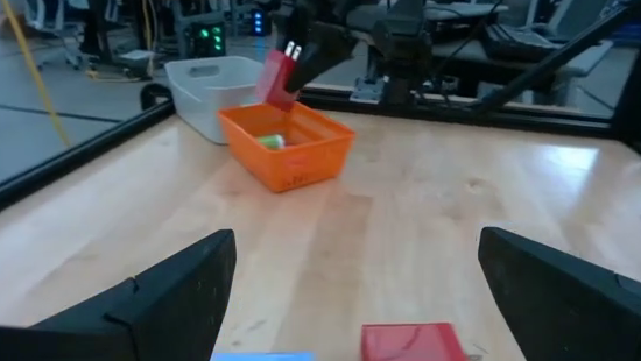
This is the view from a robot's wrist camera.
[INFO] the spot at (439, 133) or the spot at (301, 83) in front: spot at (301, 83)
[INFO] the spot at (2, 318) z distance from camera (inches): 10
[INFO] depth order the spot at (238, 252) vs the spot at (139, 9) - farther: spot at (139, 9)
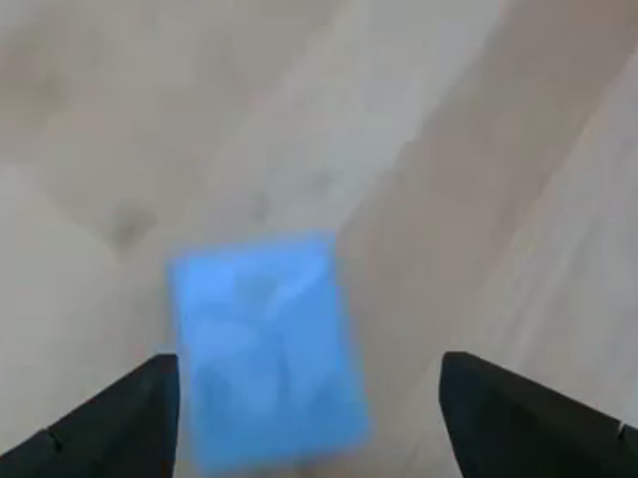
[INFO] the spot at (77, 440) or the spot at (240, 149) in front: spot at (77, 440)
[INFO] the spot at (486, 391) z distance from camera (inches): 4
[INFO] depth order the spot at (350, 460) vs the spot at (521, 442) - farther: spot at (350, 460)
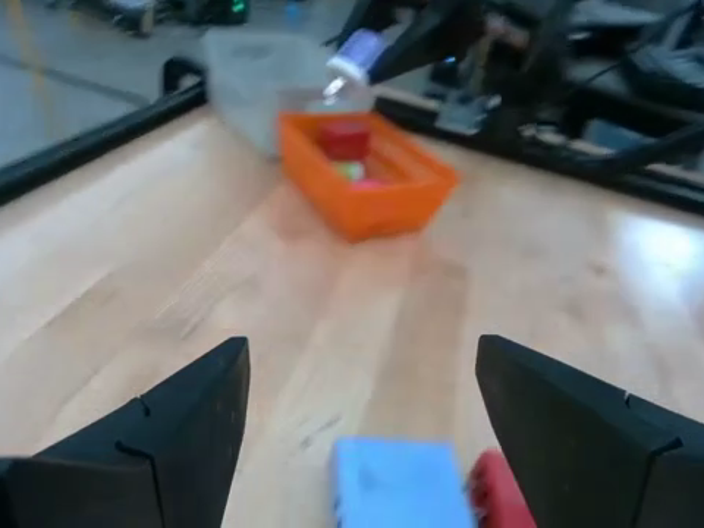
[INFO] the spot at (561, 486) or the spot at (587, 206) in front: spot at (561, 486)
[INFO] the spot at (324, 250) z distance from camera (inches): 15
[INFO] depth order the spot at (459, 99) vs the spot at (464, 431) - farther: spot at (459, 99)
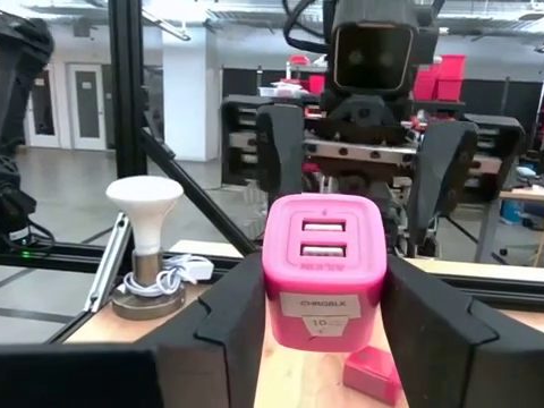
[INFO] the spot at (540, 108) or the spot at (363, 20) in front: spot at (363, 20)
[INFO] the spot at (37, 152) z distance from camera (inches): 213
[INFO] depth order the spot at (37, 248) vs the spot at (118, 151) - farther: spot at (37, 248)
